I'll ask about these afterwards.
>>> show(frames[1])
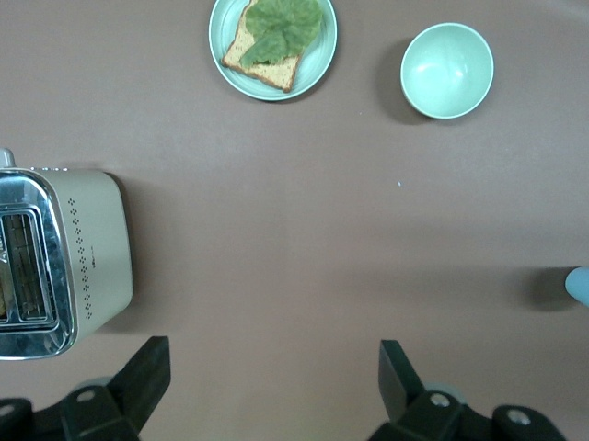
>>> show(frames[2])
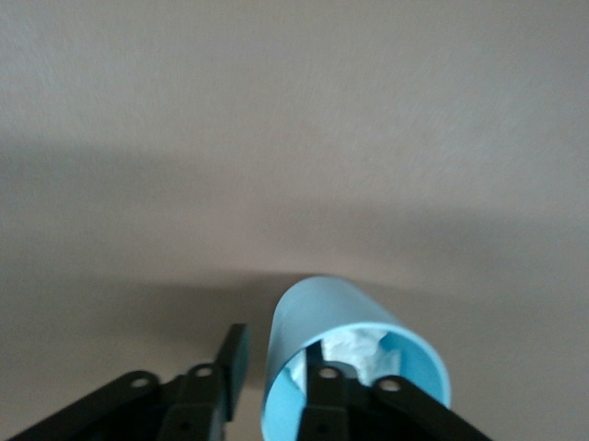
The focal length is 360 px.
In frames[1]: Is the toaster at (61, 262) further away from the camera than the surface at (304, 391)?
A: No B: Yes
A: No
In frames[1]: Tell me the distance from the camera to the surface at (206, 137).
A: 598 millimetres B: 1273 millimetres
A: 598 millimetres
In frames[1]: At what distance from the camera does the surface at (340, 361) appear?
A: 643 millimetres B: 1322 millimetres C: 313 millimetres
A: 643 millimetres
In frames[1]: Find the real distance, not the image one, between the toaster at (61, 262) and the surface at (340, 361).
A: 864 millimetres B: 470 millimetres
B: 470 millimetres
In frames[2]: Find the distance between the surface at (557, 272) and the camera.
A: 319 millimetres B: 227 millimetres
B: 227 millimetres
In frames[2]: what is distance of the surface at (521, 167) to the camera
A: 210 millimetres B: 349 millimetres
A: 210 millimetres
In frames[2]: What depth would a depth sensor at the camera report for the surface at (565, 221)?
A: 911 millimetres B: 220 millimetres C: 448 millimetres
B: 220 millimetres
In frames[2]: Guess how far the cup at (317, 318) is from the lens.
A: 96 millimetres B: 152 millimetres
B: 152 millimetres
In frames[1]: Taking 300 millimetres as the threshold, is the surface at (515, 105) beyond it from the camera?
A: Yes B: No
A: Yes
